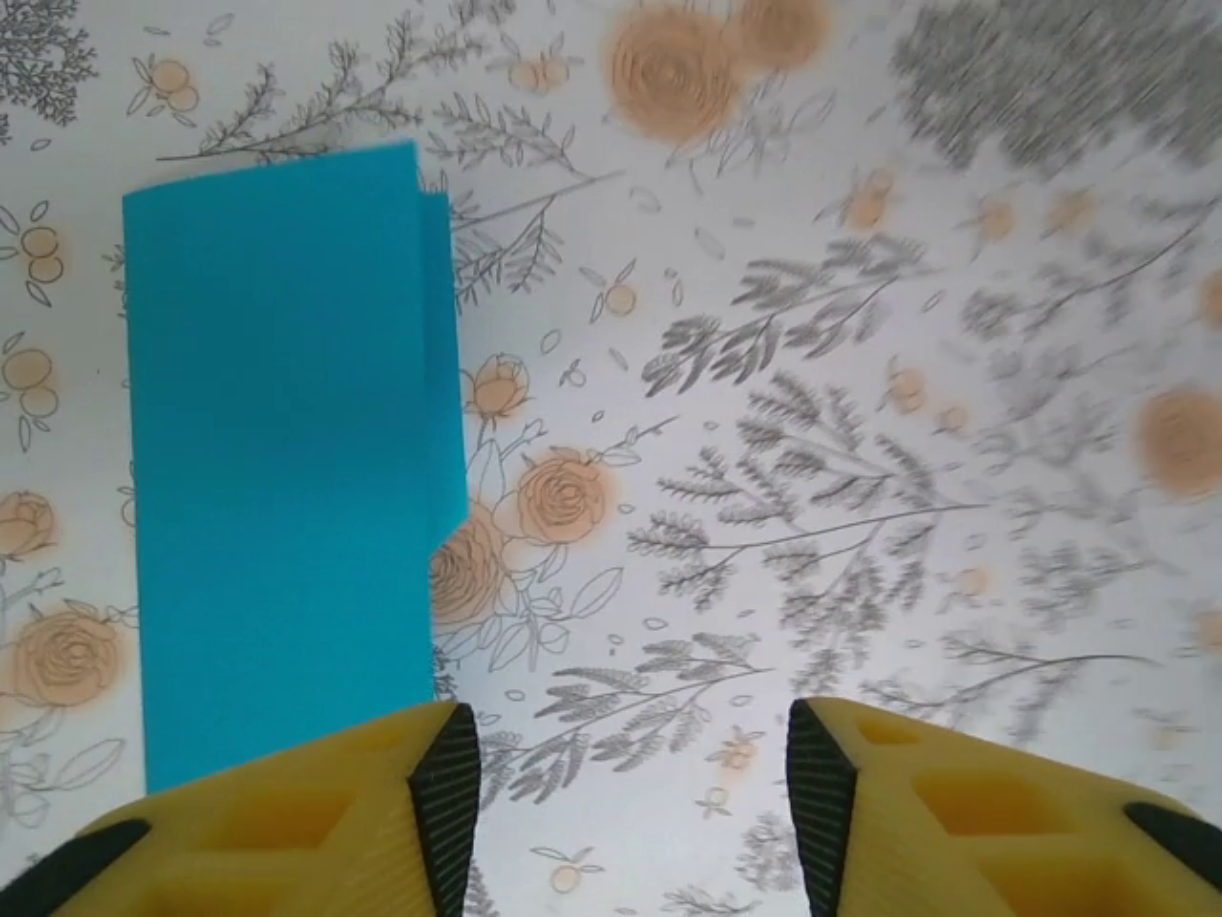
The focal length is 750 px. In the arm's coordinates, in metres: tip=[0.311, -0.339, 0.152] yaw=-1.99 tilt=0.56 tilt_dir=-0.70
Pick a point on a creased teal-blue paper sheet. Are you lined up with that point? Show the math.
Creased teal-blue paper sheet: at (294, 348)
Where the gripper would land: (555, 608)
Error right in the image: about -0.071 m
Error up in the image: about 0.074 m
Image right, in the arm's axes = (cos(yaw), sin(yaw)) = (cos(-1.99), sin(-1.99)) = (-0.407, -0.913)
Image up, in the arm's axes = (-sin(yaw), cos(yaw)) = (0.913, -0.407)
Move = error right * image right + error up * image up = -0.071 * (-0.407, -0.913) + 0.074 * (0.913, -0.407) = (0.096, 0.035) m
Goal = tip + move = (0.311, -0.339) + (0.096, 0.035) = (0.407, -0.304) m
Length of the move = sqrt(0.096^2 + 0.035^2) = 0.102 m
Lined up (within 0.02 m)? 0.102 >= 0.02, so no
